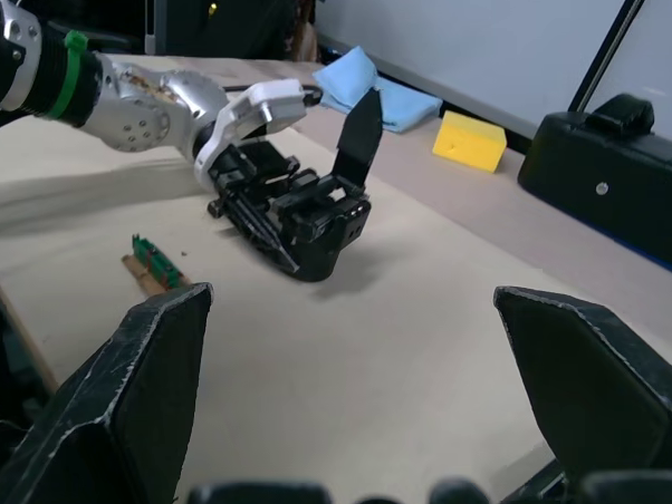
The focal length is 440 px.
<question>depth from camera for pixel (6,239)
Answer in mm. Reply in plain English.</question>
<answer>The camera sees pixel (6,239) at a depth of 285 millimetres.</answer>
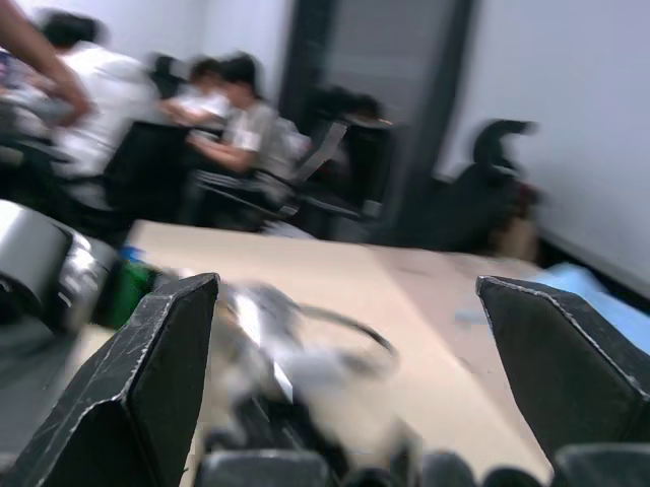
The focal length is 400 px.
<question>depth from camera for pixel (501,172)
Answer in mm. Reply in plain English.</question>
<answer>The camera sees pixel (501,172) at a depth of 882 millimetres.</answer>
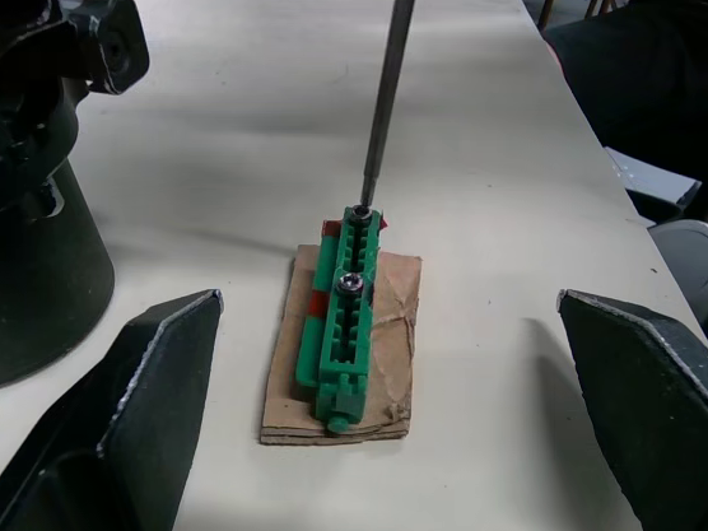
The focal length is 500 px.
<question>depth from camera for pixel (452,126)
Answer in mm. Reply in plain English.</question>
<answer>The camera sees pixel (452,126) at a depth of 174 millimetres.</answer>
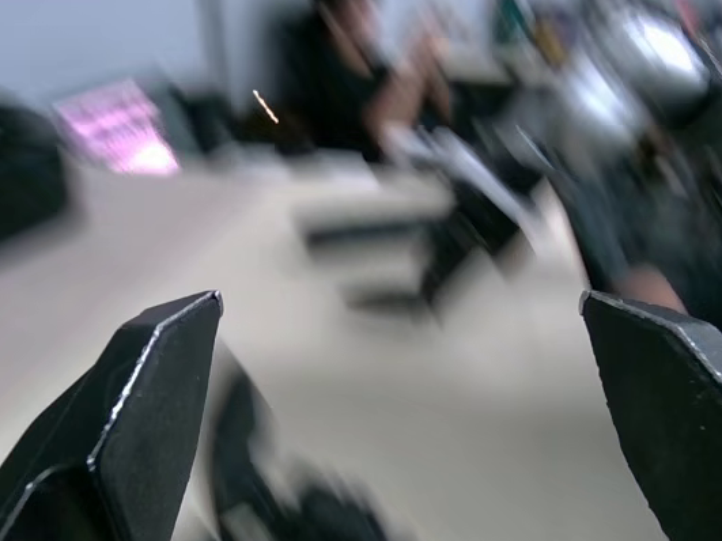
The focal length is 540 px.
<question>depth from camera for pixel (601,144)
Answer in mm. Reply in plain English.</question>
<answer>The camera sees pixel (601,144) at a depth of 353 millimetres.</answer>
